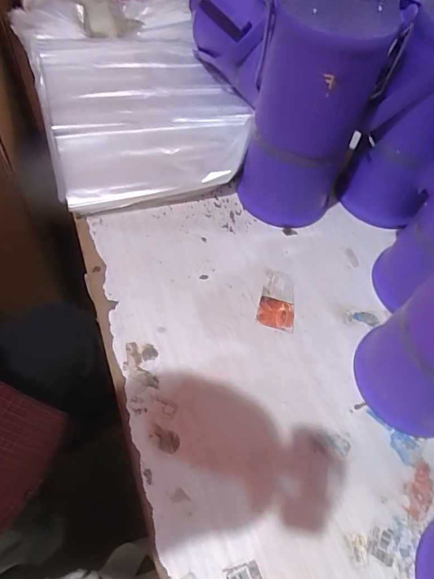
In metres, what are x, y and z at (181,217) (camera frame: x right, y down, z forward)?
(-0.059, -0.119, 0.681)

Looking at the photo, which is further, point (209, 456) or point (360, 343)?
point (360, 343)

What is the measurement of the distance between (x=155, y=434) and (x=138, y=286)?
0.21m

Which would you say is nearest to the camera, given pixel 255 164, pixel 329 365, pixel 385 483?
pixel 385 483

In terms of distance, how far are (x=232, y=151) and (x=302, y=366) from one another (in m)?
0.40

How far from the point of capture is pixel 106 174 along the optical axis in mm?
675

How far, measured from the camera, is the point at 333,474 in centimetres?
48.3

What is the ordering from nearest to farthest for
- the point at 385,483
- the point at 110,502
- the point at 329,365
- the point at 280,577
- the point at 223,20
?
1. the point at 280,577
2. the point at 385,483
3. the point at 329,365
4. the point at 223,20
5. the point at 110,502

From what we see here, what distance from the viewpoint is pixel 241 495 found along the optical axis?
0.46 m

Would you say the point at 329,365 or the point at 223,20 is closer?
the point at 329,365

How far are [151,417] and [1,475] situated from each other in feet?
0.66

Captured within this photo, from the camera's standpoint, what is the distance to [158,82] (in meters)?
0.82

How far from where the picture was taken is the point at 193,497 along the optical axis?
1.480ft

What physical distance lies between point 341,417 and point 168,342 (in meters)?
0.25

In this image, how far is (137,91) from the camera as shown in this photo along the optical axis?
0.78m

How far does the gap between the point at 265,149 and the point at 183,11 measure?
49.3 cm

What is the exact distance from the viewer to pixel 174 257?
628mm

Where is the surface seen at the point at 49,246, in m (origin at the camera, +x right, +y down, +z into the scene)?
(-0.393, -0.100, 0.960)

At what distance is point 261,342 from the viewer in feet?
1.87

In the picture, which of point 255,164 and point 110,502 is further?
point 110,502

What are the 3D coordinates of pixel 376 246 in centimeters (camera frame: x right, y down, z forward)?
(26.6, -7.2, 68.3)

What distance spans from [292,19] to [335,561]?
593 mm

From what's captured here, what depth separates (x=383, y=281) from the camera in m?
0.64
